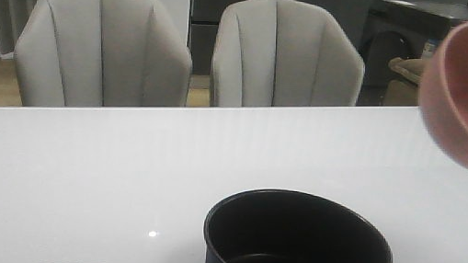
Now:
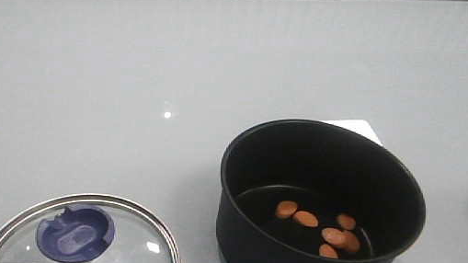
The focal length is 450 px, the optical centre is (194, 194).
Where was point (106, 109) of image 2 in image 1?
[99, 197]
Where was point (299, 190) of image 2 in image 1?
[279, 258]
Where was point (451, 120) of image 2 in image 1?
[414, 200]
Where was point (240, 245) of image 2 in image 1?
out of view
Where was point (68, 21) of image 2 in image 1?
[66, 130]
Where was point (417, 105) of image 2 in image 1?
[382, 188]
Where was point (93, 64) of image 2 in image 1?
[87, 162]
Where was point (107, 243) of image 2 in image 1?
out of view
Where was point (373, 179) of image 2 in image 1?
[344, 239]
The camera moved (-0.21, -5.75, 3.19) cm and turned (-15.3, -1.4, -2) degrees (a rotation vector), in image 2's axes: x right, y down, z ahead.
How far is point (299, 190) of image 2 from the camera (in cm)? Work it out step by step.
In image 1: (279, 258)
Lens distortion: small
Corrected for the turn = (279, 258) rotated by (15.3, 1.4, 2) degrees = (290, 140)
Disparity in y = 140 - 190 = -50 px
Pixels from centre = 140 - 194 = -54 px
Depth = (focal length * move down - pixels from centre * move ahead) / disparity = (450 * (-5.75) - (-54) * 3.19) / (-50) = (-2587.5 - (-172.26)) / (-50) = -2415.24 / (-50) = 48.3 cm
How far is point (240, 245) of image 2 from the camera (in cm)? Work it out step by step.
In image 1: out of view, so can't triangulate
Depth ~ 36.9 cm
